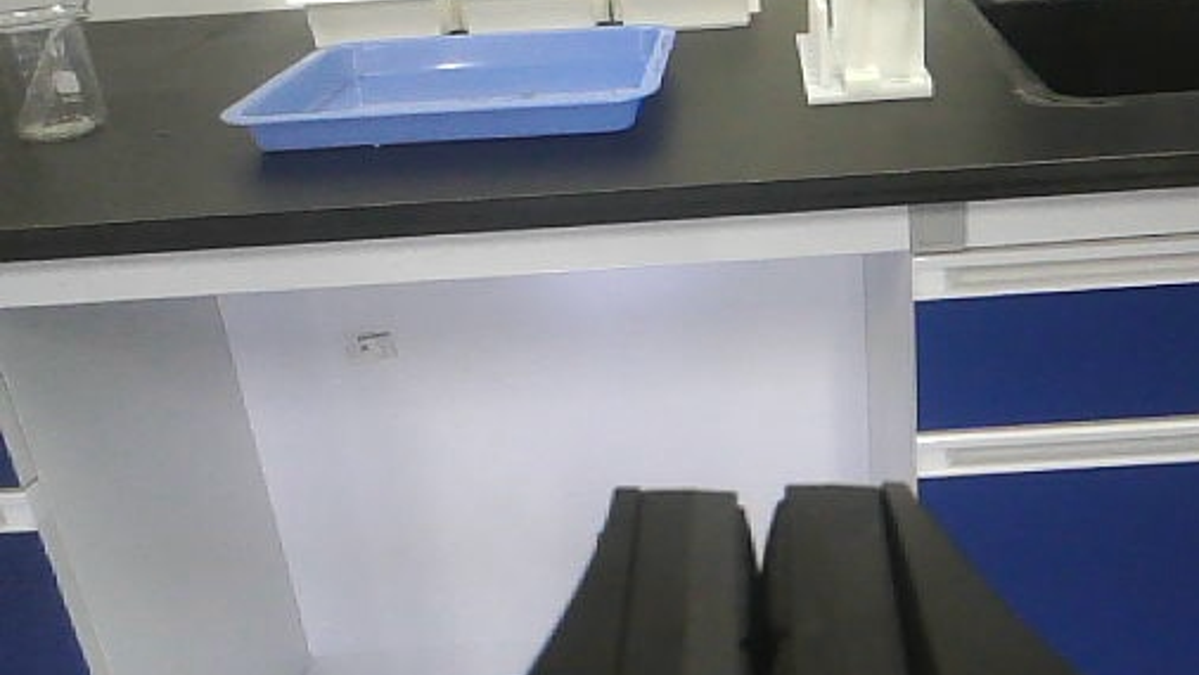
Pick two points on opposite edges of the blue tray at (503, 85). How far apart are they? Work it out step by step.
Real span ≈ 33.5 cm
Endpoints: (239, 100), (662, 76)
Span in pixels = √((662 - 239)² + (100 - 76)²) = 424 px
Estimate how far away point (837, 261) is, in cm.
118.8
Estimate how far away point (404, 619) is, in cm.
135.1
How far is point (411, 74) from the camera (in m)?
1.097
